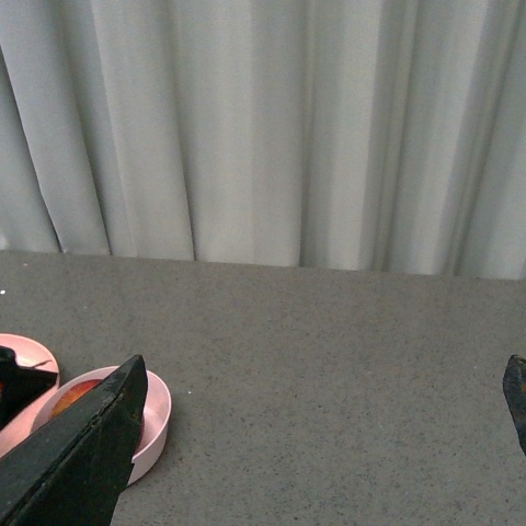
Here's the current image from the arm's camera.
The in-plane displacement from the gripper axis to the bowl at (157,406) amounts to 5.1 inches to the left and 10.3 inches down.
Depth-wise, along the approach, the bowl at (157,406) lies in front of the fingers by 8.9 inches.
